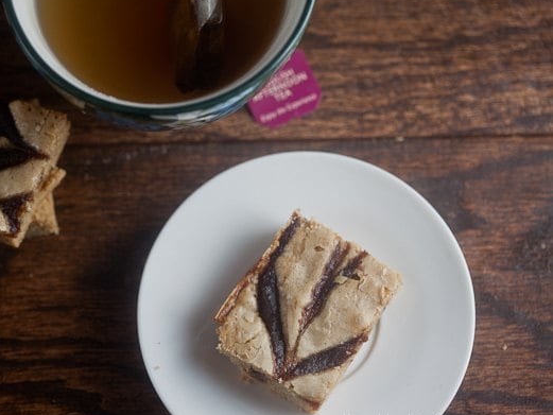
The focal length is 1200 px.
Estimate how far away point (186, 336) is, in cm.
50.3
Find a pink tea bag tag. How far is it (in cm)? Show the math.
Pixel: (287, 93)
Edge pixels: (259, 121), (310, 68)
Size in the image = sqrt((310 - 259)**2 + (121 - 68)**2) = 74 px
Actual size ~ 3.3 cm
Distance from the camera = focal length * actual size / size in the image = 1200 * 3.3 / 74 = 53.5 cm
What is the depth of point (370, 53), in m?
0.547
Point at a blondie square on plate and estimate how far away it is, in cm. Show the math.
Pixel: (305, 311)
Edge pixels: (258, 381), (351, 243)
Size in the image = sqrt((351 - 258)**2 + (381 - 243)**2) = 166 px
Actual size ~ 6.8 cm
Distance from the camera = focal length * actual size / size in the image = 1200 * 6.8 / 166 = 49.2 cm
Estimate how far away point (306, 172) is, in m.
0.515
